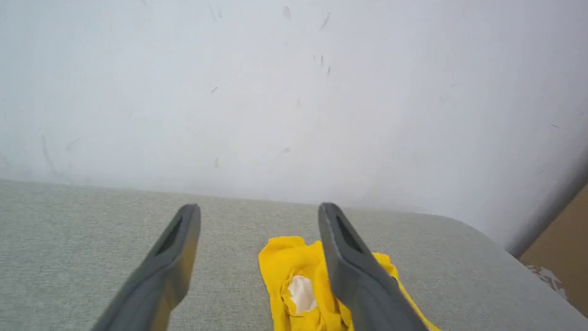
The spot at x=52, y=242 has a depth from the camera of 261 millimetres.
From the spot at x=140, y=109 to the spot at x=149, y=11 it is 142 millimetres.
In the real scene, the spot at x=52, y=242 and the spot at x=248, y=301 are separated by 189 millimetres, point to point.
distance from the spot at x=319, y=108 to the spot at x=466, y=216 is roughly 547 millimetres
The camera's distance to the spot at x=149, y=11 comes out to 394 millimetres.
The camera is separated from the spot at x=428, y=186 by 726 millimetres.
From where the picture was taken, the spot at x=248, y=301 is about 275 millimetres away.
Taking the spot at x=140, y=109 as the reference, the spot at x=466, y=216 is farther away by 370 millimetres.
